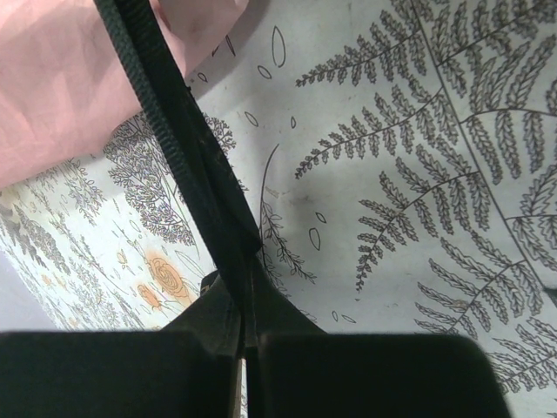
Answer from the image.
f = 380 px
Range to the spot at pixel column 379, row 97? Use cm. 9.1 cm.
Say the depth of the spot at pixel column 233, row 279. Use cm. 9.9 cm.
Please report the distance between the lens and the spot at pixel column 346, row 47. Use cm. 8.9 cm.
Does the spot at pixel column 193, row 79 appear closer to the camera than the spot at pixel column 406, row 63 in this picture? No.
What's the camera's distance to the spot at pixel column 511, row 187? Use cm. 8.5 cm.
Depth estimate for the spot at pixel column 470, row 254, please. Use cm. 9.8 cm.
